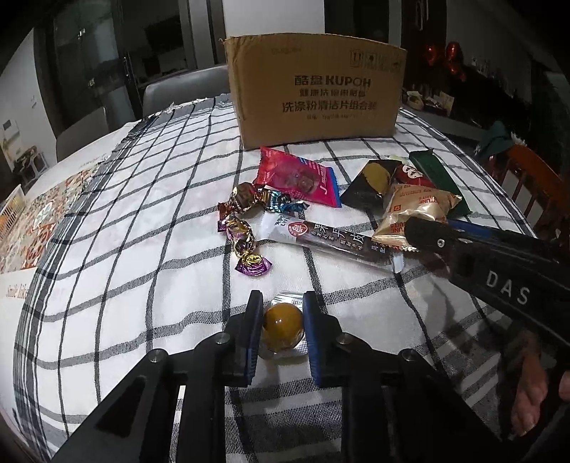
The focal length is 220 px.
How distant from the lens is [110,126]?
1.138 m

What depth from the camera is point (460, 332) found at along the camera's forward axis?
0.106 metres

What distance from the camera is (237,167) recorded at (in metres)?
0.239

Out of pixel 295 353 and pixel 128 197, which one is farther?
pixel 128 197

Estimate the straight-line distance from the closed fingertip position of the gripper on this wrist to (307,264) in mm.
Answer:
34

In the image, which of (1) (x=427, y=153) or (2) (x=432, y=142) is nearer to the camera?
(1) (x=427, y=153)

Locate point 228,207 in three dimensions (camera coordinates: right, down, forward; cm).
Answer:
(-4.3, -2.7, 16.7)

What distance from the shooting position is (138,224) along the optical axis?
0.625 ft

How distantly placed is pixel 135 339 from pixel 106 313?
0.043 metres

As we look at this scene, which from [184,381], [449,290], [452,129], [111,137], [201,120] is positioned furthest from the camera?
[452,129]

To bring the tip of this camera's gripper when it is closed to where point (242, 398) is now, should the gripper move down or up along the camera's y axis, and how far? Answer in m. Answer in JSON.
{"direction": "down", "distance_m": 0.051}

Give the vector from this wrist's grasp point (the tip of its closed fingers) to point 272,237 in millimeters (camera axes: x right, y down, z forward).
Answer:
(-7, -38, 30)

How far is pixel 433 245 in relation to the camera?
0.102 meters

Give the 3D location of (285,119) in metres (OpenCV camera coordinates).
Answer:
(0.004, -0.149, 0.238)

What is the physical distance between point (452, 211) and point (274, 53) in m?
0.248

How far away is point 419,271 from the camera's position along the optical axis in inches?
5.54

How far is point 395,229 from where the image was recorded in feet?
0.445

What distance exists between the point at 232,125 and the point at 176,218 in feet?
0.773

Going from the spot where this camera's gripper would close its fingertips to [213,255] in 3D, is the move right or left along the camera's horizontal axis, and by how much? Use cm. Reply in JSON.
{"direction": "left", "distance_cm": 5.2}

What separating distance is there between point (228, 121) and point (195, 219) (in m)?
0.265

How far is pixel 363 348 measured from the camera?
71mm

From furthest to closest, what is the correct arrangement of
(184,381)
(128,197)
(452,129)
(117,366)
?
(452,129)
(128,197)
(117,366)
(184,381)

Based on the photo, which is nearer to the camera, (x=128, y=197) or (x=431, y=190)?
(x=431, y=190)

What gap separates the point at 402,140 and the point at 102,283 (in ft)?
1.413

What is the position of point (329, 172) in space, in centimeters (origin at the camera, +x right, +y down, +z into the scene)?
(4.6, -6.8, 20.4)

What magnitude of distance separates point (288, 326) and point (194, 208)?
0.486 feet

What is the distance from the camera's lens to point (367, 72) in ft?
0.646
